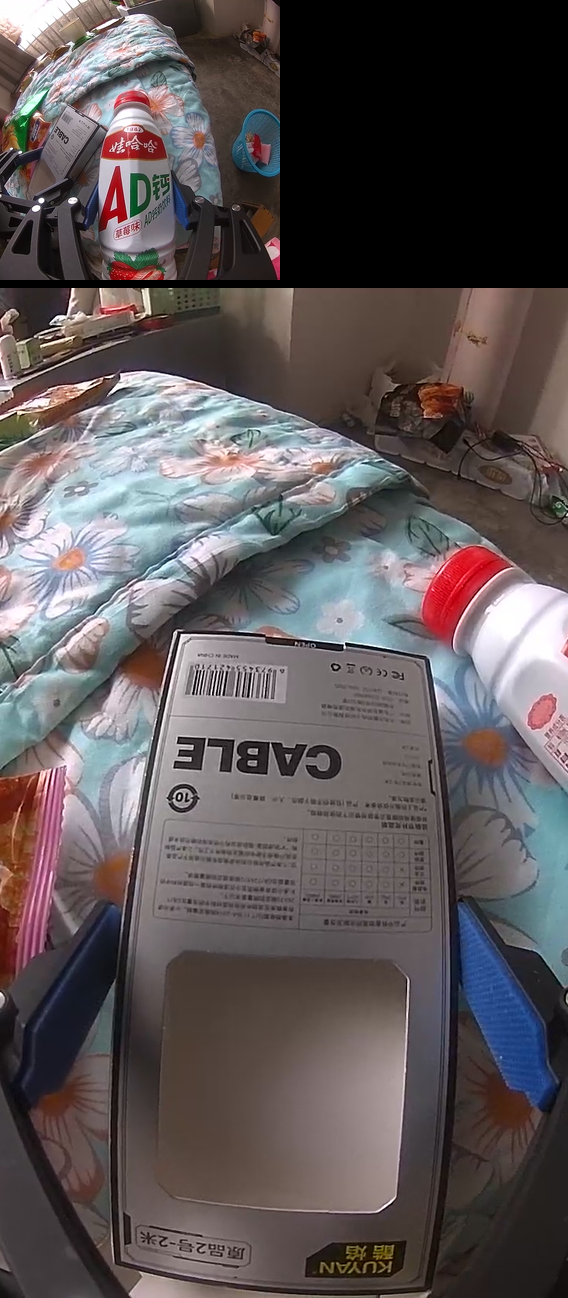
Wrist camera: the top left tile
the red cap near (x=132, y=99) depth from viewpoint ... 129 mm.
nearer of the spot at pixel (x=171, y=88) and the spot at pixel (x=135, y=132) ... The spot at pixel (x=135, y=132).
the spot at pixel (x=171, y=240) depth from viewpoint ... 70 mm.
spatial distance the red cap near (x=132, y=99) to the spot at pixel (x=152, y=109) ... 38 mm.
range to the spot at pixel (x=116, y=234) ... 67 mm.
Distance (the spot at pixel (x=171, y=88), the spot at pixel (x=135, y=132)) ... 98 mm.
